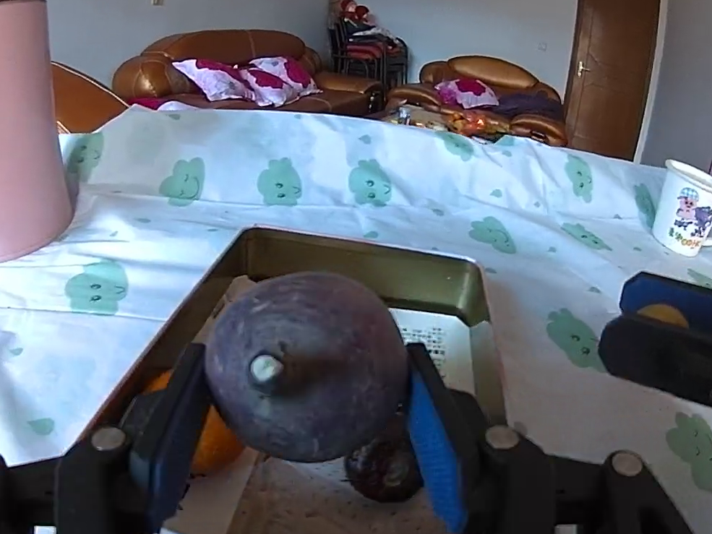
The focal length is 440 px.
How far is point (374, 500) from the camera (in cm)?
15.8
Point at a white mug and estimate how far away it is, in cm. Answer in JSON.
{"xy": [684, 201], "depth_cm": 37.1}
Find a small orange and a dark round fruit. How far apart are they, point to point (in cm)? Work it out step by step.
Small orange: at (218, 446), depth ≈ 15.3 cm
Dark round fruit: at (307, 374), depth ≈ 8.8 cm
Gap in the image plane ≈ 6.0 cm
Depth gap = 15.3 - 8.8 = 6.5 cm
Distance = √(gap in the image plane² + depth gap²) = √(6.0² + 6.5²) = 8.8 cm
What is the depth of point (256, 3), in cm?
332.6
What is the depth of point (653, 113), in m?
3.178
